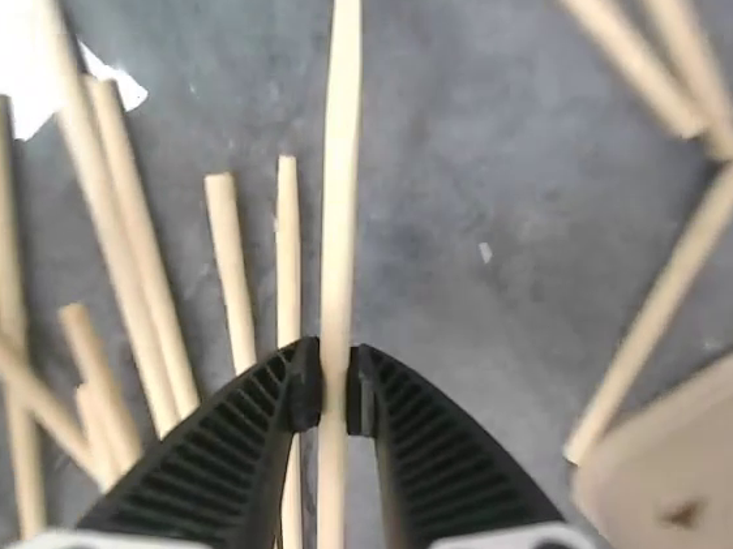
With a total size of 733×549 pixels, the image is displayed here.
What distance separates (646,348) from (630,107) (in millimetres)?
61

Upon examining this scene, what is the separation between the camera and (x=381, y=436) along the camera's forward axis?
104 mm

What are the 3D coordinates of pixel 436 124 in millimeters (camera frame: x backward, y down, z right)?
(-131, -34, 16)

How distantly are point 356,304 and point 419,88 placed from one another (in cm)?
5.4

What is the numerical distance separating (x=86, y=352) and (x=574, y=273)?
0.12 metres

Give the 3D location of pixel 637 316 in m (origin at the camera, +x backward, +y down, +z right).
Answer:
(-0.149, 0.011, 0.069)

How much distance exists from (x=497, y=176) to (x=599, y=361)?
0.06 m

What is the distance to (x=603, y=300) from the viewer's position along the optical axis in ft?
0.48

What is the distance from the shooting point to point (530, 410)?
0.16m

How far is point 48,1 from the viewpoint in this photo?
12.3 centimetres

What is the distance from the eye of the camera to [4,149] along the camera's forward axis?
13.4 centimetres

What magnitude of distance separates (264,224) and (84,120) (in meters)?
0.04

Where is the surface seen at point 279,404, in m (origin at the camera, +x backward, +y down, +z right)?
(-0.107, 0.024, -0.016)

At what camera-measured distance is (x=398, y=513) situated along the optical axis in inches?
3.27

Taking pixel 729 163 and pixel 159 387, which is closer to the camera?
pixel 729 163

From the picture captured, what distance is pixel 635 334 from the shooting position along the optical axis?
0.487ft

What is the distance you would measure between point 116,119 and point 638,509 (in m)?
0.15

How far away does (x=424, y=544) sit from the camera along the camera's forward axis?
0.249ft

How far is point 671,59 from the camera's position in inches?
4.87

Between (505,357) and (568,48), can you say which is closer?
(568,48)

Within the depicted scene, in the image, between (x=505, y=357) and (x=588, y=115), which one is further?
(x=505, y=357)
